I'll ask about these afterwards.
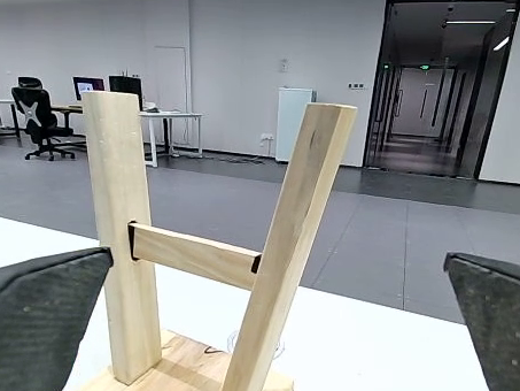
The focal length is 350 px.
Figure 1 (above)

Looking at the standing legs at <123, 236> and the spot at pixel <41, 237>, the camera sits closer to the standing legs at <123, 236>.
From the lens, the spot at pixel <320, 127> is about 6.8 inches away.
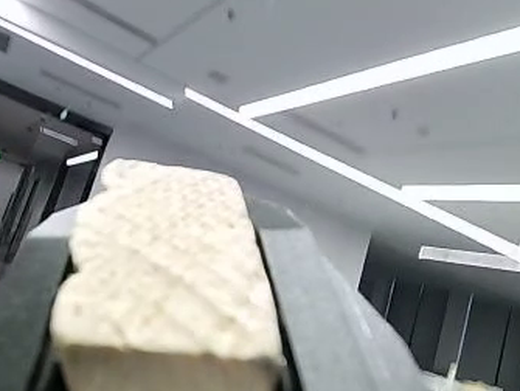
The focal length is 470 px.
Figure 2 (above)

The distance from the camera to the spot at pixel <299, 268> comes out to 2.8 inches.
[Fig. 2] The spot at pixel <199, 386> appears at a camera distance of 2.3 inches.
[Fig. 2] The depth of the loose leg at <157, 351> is 2.3 inches.
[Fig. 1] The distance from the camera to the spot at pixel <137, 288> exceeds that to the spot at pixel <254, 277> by 2.1 inches.
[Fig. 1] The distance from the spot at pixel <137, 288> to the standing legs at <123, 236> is 1.7 inches.
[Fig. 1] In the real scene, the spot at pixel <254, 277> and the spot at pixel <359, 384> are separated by 6.6 inches, point to point.
